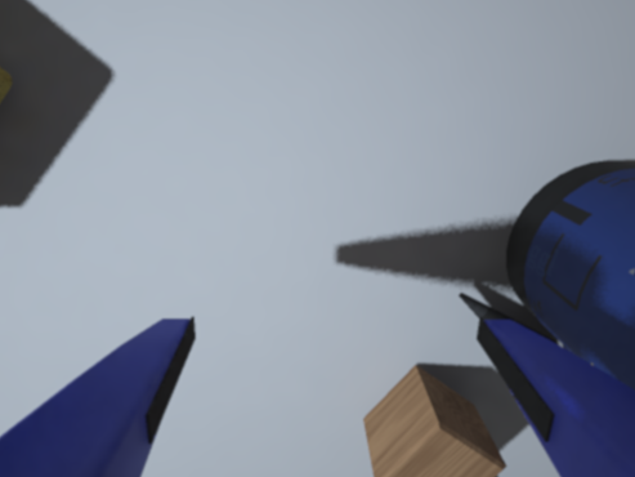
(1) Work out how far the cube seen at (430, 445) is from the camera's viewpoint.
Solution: It's about 15.6 centimetres away.
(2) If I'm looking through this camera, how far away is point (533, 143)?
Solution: It's roughly 15.5 centimetres from the lens.
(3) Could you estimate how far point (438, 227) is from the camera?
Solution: Maybe 16.5 centimetres.
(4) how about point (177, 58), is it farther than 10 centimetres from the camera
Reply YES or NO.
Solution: YES.
